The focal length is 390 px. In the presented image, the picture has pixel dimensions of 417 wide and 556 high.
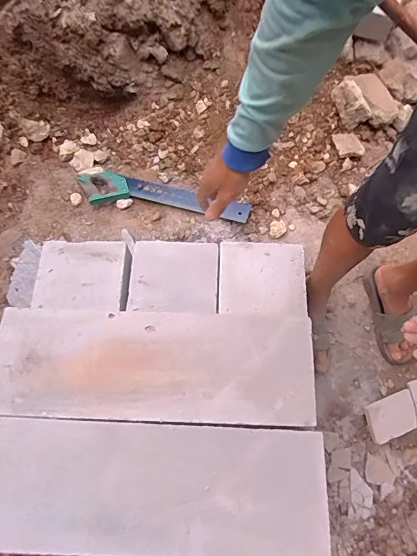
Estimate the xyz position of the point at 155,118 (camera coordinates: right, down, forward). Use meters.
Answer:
(-0.162, -0.492, 1.190)

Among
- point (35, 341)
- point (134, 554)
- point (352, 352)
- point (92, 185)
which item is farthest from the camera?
point (92, 185)

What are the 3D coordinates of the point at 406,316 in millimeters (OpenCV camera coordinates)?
(513, 101, 1002)

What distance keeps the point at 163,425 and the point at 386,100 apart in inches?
45.41

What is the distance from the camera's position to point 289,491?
0.639 metres

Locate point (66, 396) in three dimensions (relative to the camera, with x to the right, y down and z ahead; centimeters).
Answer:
(-25.8, 21.6, 70.0)

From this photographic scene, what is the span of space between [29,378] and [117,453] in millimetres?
217

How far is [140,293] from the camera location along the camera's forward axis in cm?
87.0

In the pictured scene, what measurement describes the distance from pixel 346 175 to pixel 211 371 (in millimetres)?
764

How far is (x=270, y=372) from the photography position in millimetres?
709

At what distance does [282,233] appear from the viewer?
1082 millimetres

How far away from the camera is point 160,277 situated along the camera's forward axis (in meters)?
0.888

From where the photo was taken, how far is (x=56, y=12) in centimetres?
108.3

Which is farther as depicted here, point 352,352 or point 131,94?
point 131,94

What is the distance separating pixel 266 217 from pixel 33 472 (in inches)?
31.96

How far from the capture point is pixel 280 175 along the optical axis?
1.130 metres

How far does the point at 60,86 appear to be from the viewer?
120.2cm

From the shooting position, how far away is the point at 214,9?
109.1 centimetres

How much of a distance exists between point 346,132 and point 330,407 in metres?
0.794

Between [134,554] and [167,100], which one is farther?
[167,100]

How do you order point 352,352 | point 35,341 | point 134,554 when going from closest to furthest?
point 134,554 → point 35,341 → point 352,352

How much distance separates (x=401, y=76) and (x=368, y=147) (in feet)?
0.800

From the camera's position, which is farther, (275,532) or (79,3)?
(79,3)
